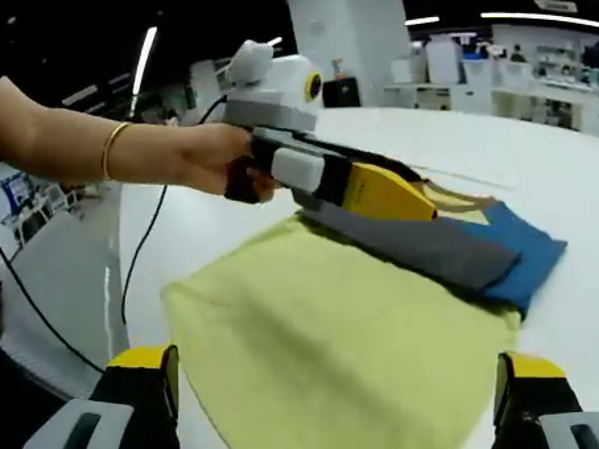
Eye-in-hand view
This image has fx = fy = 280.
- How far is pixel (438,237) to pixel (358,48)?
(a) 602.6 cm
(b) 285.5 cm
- (b)
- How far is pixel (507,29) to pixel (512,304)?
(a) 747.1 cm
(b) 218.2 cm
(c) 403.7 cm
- (a)
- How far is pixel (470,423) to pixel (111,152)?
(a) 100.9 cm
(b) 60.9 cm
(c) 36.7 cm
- (c)
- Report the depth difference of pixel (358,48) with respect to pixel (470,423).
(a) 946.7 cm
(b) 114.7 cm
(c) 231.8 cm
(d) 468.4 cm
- (c)
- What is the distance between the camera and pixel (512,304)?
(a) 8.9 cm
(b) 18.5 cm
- (b)
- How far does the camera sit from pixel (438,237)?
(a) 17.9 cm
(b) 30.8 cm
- (b)
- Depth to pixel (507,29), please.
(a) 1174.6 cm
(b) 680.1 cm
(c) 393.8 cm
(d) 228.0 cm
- (c)
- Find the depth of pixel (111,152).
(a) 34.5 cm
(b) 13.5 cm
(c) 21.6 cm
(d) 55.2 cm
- (c)
